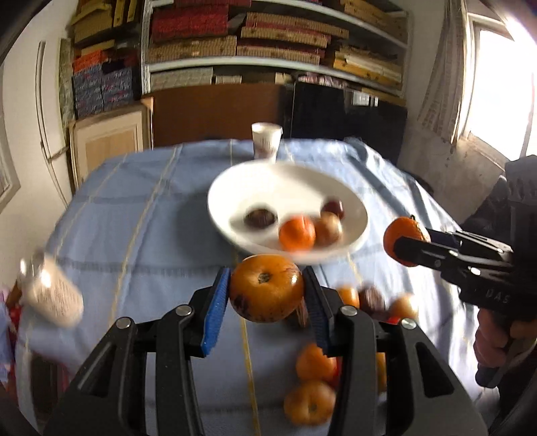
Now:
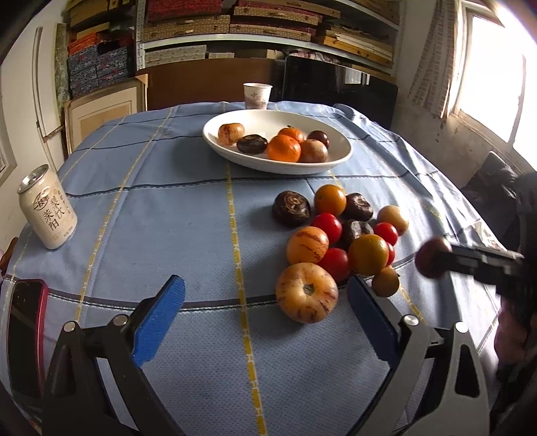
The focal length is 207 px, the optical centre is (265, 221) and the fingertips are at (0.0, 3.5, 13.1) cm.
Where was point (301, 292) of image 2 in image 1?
[305, 413]
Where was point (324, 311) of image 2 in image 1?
[324, 421]
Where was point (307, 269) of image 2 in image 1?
[313, 393]
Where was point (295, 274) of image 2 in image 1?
[302, 397]
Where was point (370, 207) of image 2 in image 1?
[383, 298]
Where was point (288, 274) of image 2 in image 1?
[296, 396]
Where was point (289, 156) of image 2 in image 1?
[303, 244]
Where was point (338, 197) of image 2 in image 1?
[351, 298]
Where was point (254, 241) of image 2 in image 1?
[265, 350]
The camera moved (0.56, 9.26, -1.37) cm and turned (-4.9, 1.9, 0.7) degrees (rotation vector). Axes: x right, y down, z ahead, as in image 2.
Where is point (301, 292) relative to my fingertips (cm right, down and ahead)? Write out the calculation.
Match in image 1: (305, 413)
Lens distortion: too large to triangulate
Depth by eye ≈ 13.8 cm
Right of the camera ≈ 2.5 cm
Down from the camera ≈ 5.0 cm
Offset = (right, down, depth) − fingertips = (2.5, 5.0, 13.8) − (0.0, 3.5, 13.1) = (2.5, 1.5, 0.7) cm
Would closing now pinch that exact spot? maybe
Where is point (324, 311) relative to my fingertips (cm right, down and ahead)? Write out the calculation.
Match in image 1: (324, 421)
Lens distortion: too large to triangulate
Depth by eye ≈ 13.1 cm
Right of the camera ≈ 4.1 cm
Down from the camera ≈ 6.3 cm
Offset = (right, down, depth) − fingertips = (4.1, 6.3, 13.1) − (0.0, 3.5, 13.1) = (4.1, 2.8, 0.0) cm
Would closing now pinch that exact spot? no
